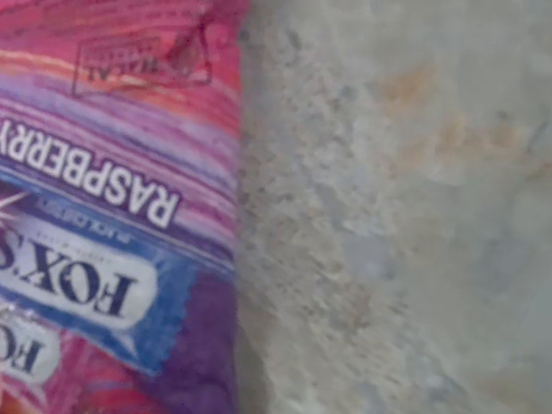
Measured in 3D, the distance from the table at [546, 167] to the surface at [395, 148] is 0.7 inches.
Measured in 3D, the distance from the surface at [411, 74] to the surface at [144, 386] is 2.3 inches.
In camera coordinates, the surface at [316, 30] has a depth of 3.5 inches.
The surface at [316, 30] lies at a distance from the surface at [248, 392] of about 2.3 inches.
Measured point to point, the surface at [175, 330] and the surface at [404, 316] are 1.5 inches apart.
The table at [546, 167] has a depth from the camera of 3.5 inches.
